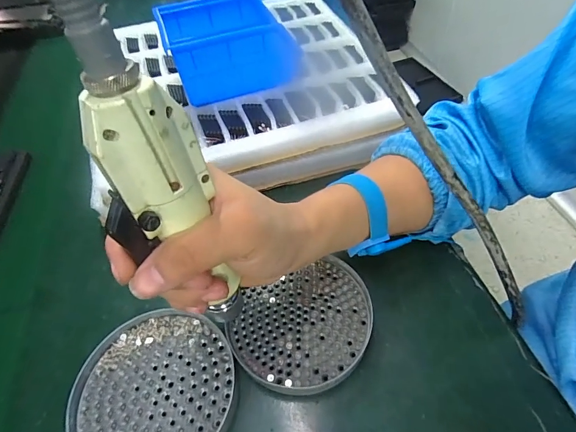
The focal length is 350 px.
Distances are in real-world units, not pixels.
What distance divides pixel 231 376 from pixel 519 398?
0.671 feet

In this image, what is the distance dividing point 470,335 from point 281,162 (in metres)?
0.233

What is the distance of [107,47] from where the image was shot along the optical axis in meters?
0.126

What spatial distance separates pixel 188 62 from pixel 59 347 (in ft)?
0.915

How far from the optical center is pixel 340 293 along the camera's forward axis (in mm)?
294

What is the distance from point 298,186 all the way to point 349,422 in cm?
23.3

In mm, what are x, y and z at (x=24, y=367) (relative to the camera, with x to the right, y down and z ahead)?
(-211, 122, 284)

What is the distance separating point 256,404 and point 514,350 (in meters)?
0.198

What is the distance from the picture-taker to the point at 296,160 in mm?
371

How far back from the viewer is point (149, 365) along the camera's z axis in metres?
0.269

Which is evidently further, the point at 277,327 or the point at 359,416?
the point at 277,327

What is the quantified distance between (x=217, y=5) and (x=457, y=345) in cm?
42.0

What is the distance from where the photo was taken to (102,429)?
24.3cm

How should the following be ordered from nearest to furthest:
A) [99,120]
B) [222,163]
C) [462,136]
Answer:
[99,120] → [462,136] → [222,163]

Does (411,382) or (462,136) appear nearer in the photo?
(411,382)

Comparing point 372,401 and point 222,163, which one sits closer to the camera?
point 372,401

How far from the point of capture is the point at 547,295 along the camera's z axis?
15.86 inches

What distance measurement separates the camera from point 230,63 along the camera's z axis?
0.362m

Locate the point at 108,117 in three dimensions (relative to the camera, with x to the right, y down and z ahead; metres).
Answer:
(-0.068, -0.038, 0.135)

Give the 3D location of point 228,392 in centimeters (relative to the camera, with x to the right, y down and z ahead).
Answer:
(-4.3, 12.8, 25.4)

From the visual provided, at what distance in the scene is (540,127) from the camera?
265 millimetres

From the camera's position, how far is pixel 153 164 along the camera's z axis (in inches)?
5.99

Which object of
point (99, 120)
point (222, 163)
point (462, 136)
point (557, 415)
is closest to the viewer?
point (99, 120)
